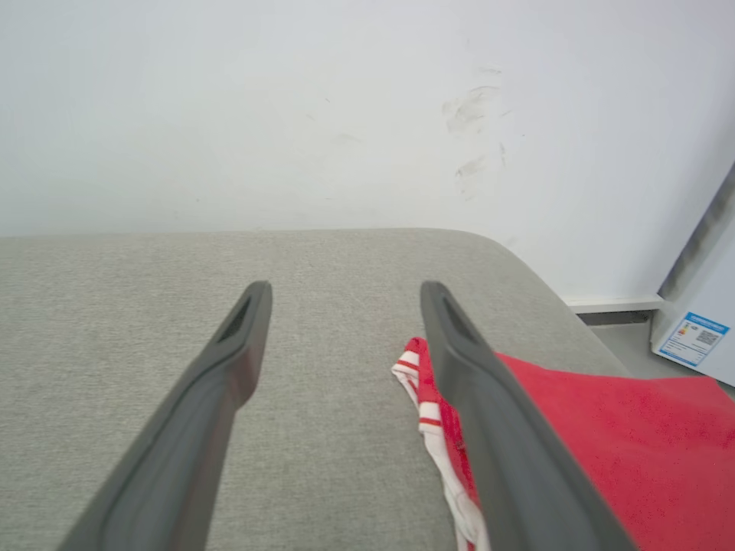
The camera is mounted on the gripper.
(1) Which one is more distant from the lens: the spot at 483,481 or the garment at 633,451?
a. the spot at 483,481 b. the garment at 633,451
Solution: b
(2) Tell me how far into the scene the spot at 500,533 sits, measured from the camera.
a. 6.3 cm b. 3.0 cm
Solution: a
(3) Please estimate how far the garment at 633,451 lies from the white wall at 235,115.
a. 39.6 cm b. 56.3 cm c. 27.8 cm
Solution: b
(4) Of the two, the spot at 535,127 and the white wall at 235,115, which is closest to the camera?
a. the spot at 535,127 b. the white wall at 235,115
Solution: b
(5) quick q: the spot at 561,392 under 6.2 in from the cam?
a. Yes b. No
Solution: b
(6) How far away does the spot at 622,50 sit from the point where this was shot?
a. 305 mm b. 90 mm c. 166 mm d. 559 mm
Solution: d
